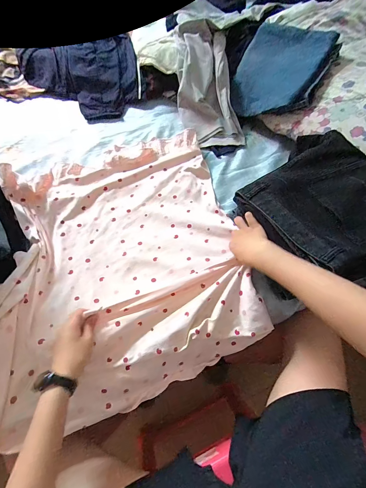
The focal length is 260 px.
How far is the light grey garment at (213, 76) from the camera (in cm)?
72.0
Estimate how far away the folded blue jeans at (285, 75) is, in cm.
66.1
